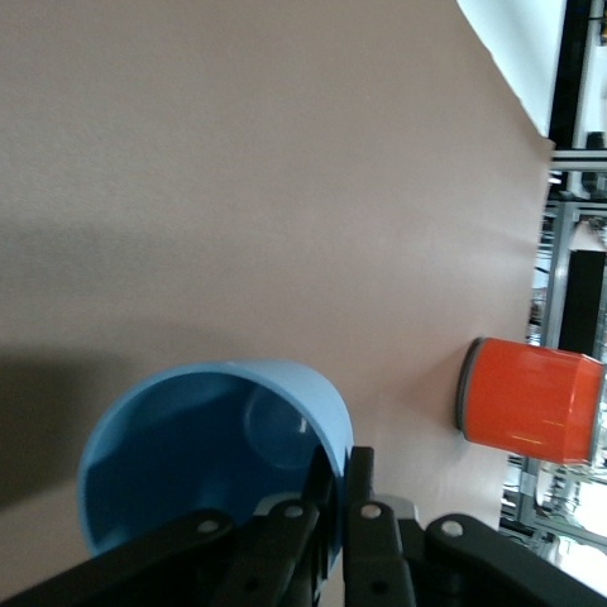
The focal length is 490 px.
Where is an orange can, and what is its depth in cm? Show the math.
Location: (529, 398)
Edges: (458, 388), (597, 413)
Size in pixels = sqrt((597 - 458)^2 + (413 - 388)^2) = 141 px
Physical size ≈ 19.8 cm
Depth = focal length * physical size / size in pixels = 490 * 19.8 / 141 = 68.8 cm
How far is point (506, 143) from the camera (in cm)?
82.5
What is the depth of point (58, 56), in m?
0.21
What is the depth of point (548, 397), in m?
0.69
